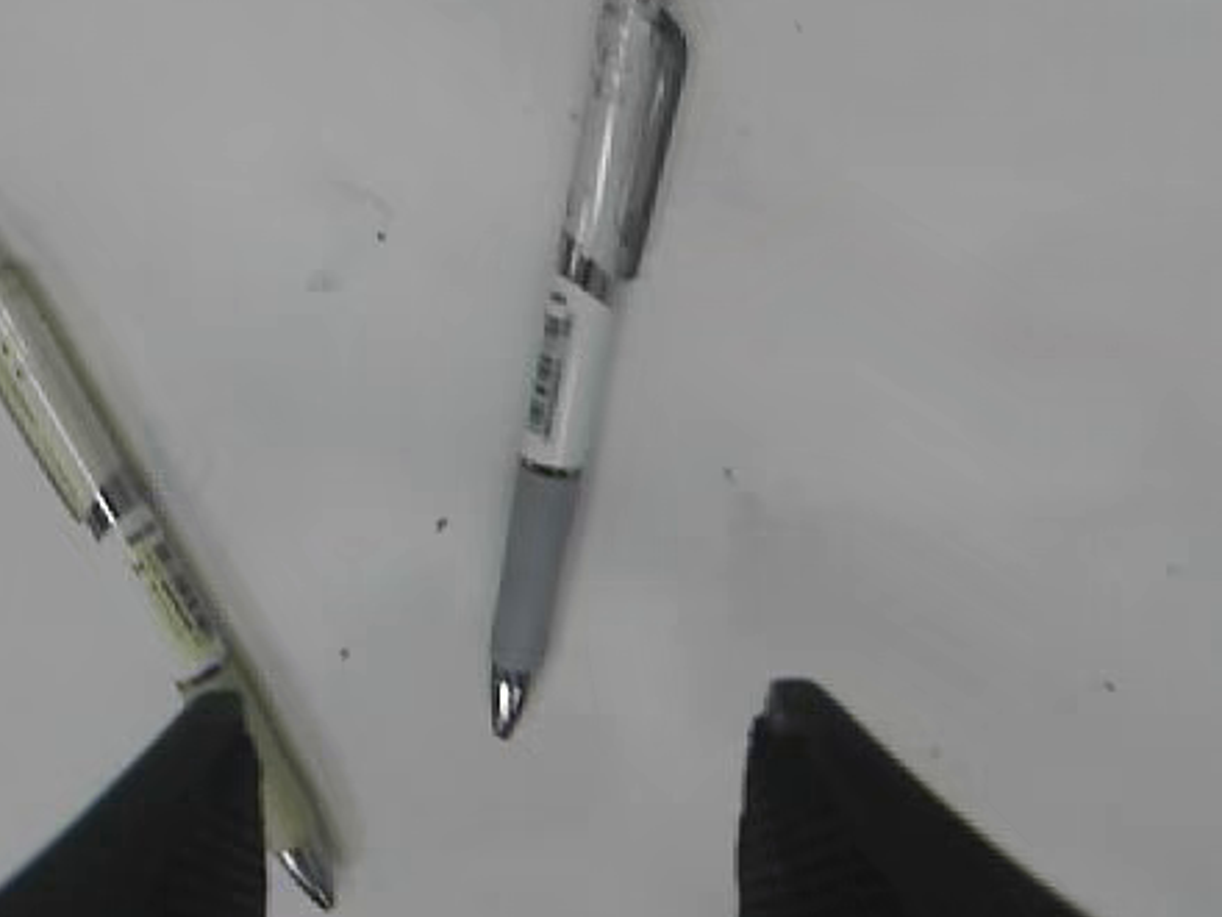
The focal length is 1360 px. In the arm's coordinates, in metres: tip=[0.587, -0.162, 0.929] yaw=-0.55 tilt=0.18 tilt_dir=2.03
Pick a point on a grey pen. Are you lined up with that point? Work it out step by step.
Grey pen: at (640, 62)
Spot straight below the gripper: (589, 352)
Error right in the image ≈ 0.007 m
Error up in the image ≈ 0.049 m
Image right, in the arm's axes = (cos(yaw), sin(yaw)) = (cos(-0.55), sin(-0.55)) = (0.853, -0.523)
Image up, in the arm's axes = (-sin(yaw), cos(yaw)) = (0.523, 0.853)
Move = error right × image right + error up × image up = 0.007 × (0.853, -0.523) + 0.049 × (0.523, 0.853) = (0.032, 0.038) m
Goal = tip + move = (0.587, -0.162) + (0.032, 0.038) = (0.619, -0.124) m
Distance to move = √(0.032² + 0.038²) = 0.050 m
Lined up (within 0.02 m)? 0.050 ≥ 0.02, so no
